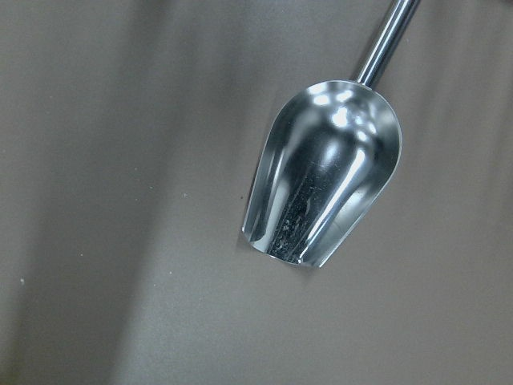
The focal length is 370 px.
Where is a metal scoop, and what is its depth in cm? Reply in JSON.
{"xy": [330, 158], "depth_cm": 28.0}
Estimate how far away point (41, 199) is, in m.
0.29
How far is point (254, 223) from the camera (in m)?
0.29
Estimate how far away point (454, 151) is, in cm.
31.9
